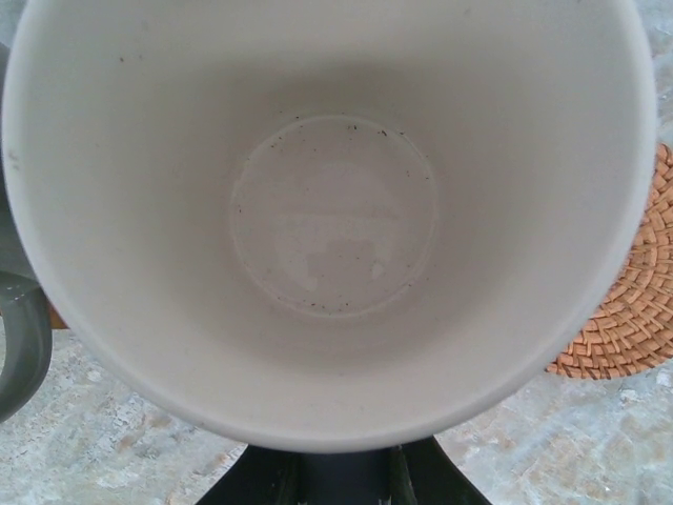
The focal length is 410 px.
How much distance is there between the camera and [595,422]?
169 millimetres

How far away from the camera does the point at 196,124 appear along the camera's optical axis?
0.10 metres

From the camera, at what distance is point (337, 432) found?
0.05 m

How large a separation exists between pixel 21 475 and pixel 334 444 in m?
0.20

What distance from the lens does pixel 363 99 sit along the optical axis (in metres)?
0.13

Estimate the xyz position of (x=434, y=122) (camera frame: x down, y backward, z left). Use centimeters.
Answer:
(-3.7, -11.5, -2.8)

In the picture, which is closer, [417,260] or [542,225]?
[542,225]

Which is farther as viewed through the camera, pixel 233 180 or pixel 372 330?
pixel 233 180

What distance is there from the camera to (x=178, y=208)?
0.318 feet

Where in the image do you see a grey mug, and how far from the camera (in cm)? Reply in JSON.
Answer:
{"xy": [21, 337], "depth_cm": 12.5}

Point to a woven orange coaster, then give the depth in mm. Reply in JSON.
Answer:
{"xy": [631, 316], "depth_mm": 166}

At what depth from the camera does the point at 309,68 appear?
4.47 inches

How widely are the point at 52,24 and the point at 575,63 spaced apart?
0.08 meters

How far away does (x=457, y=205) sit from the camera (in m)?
0.12

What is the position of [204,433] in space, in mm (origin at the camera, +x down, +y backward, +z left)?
(76, -173, 55)

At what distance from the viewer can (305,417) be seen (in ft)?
0.18

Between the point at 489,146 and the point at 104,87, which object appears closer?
the point at 104,87

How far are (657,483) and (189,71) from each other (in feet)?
0.73

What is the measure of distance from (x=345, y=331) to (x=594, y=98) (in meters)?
0.07
